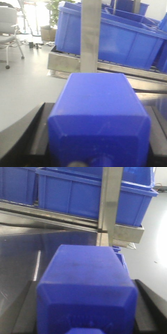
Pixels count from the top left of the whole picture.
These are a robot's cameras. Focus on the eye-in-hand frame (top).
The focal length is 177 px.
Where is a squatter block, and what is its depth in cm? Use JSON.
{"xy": [97, 107], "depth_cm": 8.0}
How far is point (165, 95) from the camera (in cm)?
69.0
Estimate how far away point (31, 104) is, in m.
1.82
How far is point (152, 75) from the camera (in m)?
0.73
